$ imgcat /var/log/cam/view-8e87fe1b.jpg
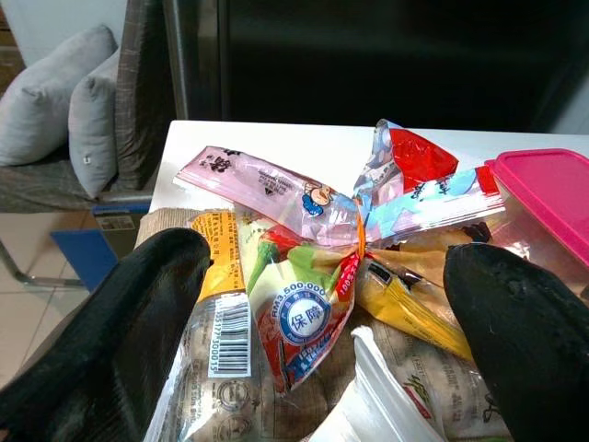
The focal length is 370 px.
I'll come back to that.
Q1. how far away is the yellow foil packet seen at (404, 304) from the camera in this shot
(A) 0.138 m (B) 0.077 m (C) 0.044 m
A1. A

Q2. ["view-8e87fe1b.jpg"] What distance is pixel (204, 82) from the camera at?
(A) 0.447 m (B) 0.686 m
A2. A

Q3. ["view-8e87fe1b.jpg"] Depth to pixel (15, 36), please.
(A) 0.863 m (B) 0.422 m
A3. A

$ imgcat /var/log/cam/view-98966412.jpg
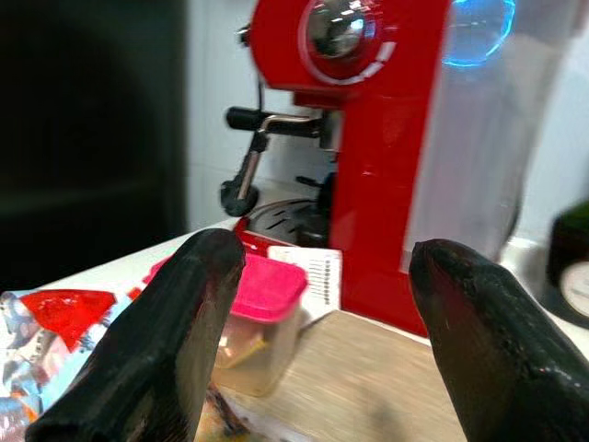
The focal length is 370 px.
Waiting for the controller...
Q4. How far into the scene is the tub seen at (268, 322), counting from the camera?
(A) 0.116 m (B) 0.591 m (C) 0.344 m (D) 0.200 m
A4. D

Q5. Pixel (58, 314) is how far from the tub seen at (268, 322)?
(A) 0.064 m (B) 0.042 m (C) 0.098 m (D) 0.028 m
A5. C

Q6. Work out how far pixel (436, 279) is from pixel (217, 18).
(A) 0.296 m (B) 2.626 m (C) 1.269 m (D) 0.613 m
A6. D

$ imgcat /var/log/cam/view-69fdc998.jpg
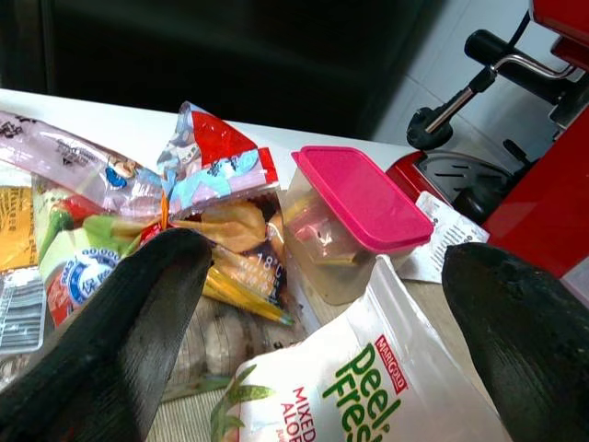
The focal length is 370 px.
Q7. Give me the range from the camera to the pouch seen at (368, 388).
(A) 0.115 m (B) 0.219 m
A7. A

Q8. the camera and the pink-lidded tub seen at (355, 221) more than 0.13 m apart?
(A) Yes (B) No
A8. A

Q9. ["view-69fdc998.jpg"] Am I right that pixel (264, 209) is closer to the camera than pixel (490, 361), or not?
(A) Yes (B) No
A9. B

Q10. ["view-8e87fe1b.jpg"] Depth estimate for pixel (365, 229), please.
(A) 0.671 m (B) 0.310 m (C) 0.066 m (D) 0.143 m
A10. D

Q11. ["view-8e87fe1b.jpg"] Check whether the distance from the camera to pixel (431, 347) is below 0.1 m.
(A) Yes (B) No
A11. B

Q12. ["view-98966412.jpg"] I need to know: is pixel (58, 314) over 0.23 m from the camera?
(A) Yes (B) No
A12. B

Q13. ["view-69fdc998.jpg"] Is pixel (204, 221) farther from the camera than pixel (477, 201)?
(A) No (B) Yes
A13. A

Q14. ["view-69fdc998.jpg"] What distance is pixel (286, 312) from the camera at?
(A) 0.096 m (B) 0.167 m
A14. B

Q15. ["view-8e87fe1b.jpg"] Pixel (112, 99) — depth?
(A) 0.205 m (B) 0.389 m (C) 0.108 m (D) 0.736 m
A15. D

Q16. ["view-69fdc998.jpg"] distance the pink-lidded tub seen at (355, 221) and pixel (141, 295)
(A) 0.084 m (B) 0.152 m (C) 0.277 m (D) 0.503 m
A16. B

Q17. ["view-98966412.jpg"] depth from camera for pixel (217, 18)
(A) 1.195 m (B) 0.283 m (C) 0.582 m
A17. C

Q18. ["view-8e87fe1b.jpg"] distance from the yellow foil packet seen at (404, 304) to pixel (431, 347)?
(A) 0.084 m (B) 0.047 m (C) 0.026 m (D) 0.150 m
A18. C

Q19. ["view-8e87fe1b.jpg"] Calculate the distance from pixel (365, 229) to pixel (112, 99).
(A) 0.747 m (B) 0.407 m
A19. A

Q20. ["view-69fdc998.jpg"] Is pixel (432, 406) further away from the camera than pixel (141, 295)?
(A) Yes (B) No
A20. A

